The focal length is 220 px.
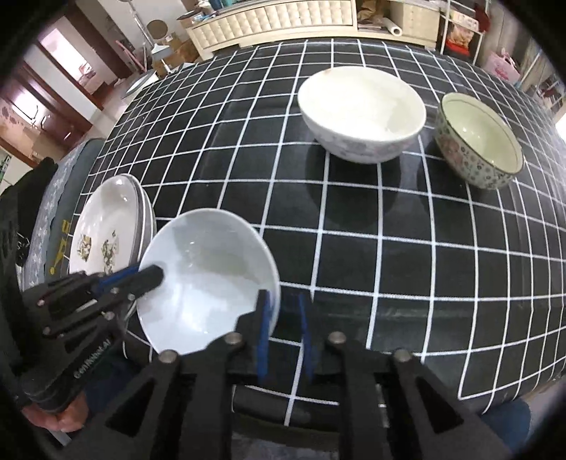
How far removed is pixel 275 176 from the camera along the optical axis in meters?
0.199

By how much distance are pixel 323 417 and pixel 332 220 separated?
164 millimetres

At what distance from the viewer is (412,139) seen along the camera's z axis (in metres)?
0.125

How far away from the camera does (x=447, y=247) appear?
14.5 centimetres

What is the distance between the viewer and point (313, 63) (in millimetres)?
249

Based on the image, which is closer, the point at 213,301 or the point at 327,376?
the point at 327,376

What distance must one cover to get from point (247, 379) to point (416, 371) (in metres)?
0.060

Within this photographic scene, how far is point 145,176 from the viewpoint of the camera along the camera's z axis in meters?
0.249

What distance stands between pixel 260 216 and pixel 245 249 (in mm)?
49

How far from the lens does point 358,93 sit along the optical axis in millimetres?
167

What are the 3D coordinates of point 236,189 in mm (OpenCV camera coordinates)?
(-46, -50, 204)

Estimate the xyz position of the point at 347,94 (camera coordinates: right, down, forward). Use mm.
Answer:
(63, -143, 169)

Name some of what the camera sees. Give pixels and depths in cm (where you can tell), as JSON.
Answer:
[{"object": "patterned bowl", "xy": [477, 138]}, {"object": "large white bowl", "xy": [360, 113], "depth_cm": 17.9}]

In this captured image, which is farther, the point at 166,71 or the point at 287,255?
the point at 166,71

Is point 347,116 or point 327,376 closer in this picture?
point 327,376

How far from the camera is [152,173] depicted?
9.66 inches

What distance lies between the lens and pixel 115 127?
35.1cm

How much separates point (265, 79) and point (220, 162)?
6.45 inches
